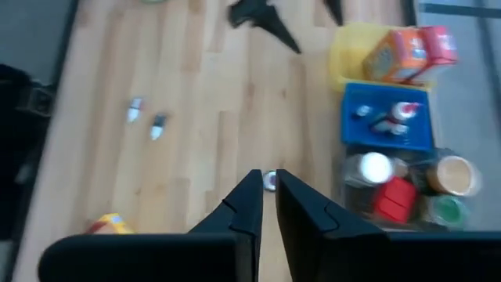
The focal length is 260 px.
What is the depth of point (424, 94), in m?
0.465
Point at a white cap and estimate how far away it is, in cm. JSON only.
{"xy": [374, 167], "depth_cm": 37.4}
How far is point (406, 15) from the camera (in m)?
0.572
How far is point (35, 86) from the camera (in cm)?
47.4
